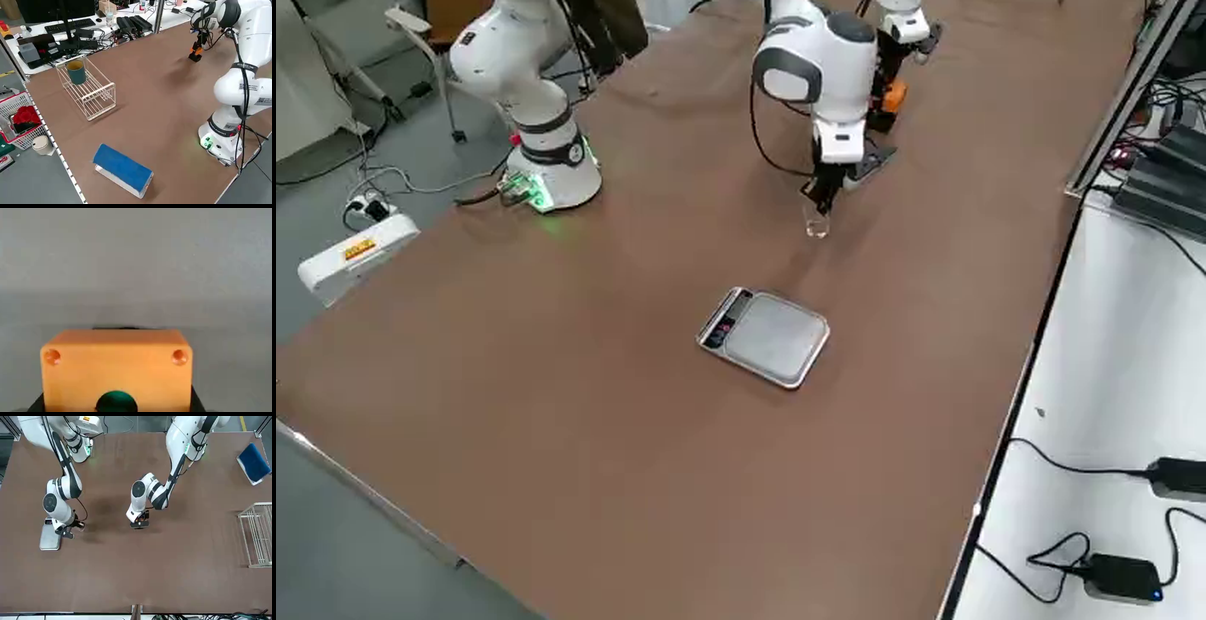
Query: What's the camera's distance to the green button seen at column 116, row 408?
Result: 0.120 m
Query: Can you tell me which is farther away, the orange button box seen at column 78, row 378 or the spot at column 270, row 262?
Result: the spot at column 270, row 262
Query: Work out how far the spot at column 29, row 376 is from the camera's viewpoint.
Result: 0.208 m
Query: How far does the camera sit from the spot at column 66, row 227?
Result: 0.193 m
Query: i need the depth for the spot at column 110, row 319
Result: 0.202 m
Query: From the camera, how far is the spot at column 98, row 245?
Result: 0.195 m
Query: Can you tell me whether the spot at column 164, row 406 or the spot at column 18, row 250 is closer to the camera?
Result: the spot at column 164, row 406
